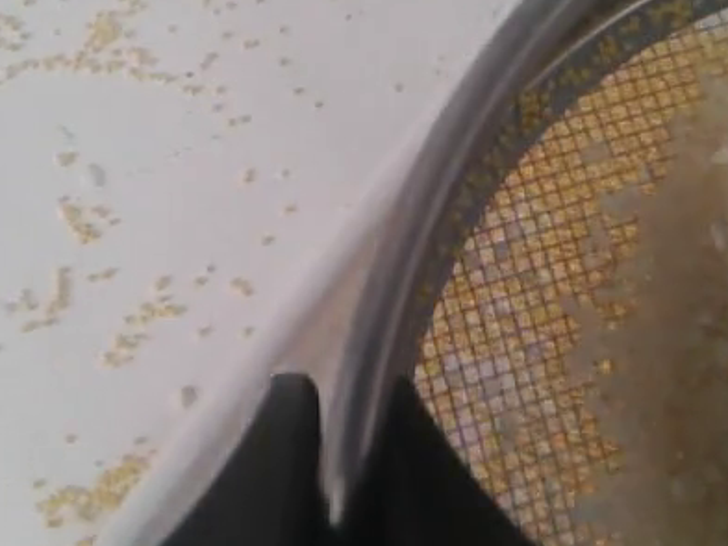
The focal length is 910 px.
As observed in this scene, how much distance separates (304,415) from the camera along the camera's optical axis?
10.3 cm

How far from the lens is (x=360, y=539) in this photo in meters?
0.09

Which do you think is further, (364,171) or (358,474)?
(364,171)

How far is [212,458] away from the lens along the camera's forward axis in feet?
0.61

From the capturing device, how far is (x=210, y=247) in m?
0.19

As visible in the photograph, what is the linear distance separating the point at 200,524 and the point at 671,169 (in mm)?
127

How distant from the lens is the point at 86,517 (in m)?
0.18

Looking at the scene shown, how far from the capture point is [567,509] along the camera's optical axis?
6.47 inches

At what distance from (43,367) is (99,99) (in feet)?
0.19

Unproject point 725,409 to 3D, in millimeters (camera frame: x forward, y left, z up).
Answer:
(171, -65, -24)

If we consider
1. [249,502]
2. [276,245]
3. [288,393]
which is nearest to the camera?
[249,502]

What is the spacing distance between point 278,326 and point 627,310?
0.224ft

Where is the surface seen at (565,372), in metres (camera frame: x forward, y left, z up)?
(0.170, -0.037, -0.018)

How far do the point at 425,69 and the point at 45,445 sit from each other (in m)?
0.11

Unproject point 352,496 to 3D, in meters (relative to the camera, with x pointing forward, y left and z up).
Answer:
(0.094, 0.001, -0.022)

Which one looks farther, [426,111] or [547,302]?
[426,111]

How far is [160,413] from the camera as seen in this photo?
186 millimetres

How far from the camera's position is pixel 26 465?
0.598ft

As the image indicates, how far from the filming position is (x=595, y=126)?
0.572ft

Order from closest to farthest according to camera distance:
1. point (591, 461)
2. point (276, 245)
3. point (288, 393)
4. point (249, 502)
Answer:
1. point (249, 502)
2. point (288, 393)
3. point (591, 461)
4. point (276, 245)

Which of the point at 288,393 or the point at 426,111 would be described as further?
the point at 426,111

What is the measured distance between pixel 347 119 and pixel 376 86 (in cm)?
1.1
